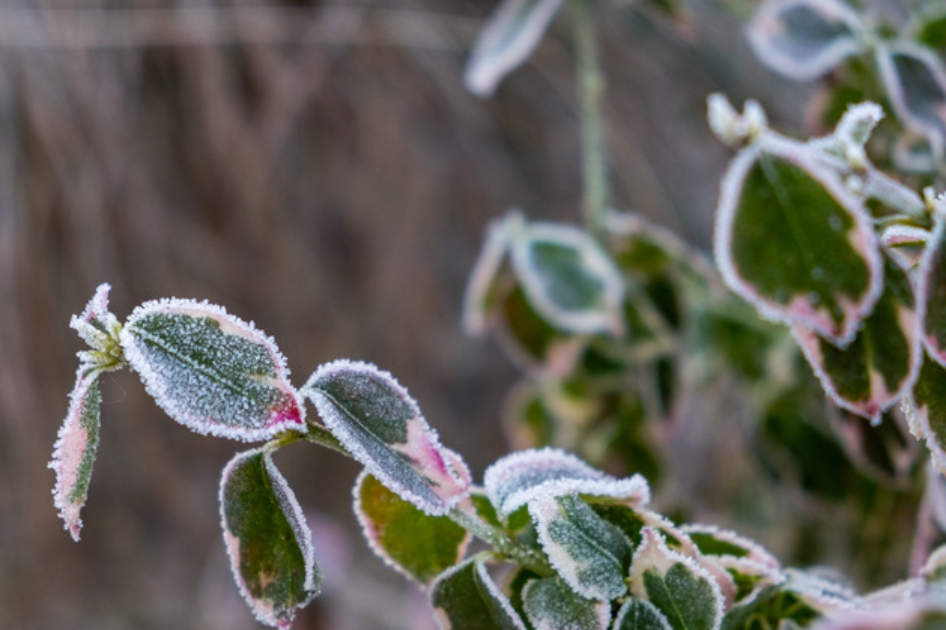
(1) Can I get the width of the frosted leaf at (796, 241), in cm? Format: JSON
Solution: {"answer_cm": 2.6}
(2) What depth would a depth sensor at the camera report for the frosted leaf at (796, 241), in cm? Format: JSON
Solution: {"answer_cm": 24.8}
